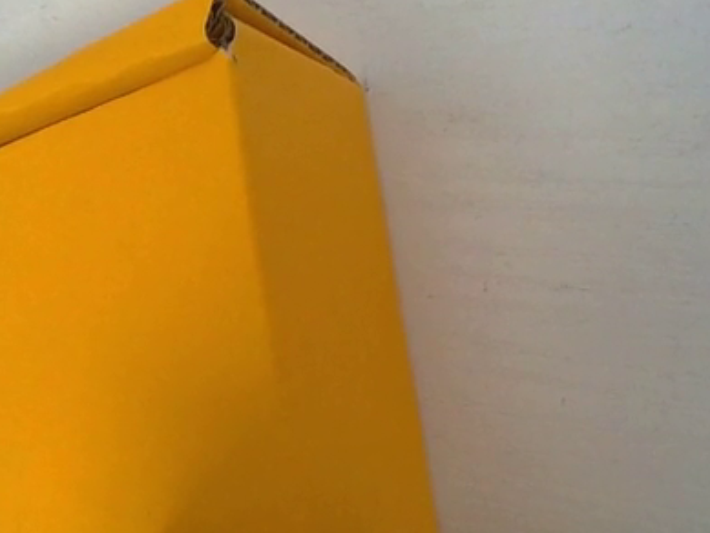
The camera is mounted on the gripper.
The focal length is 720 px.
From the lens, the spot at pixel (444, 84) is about 0.109 m away.
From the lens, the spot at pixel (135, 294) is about 0.081 m away.
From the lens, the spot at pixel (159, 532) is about 0.081 m away.
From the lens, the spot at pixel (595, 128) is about 0.101 m away.
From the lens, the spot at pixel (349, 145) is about 0.102 m away.
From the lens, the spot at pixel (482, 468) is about 0.104 m away.
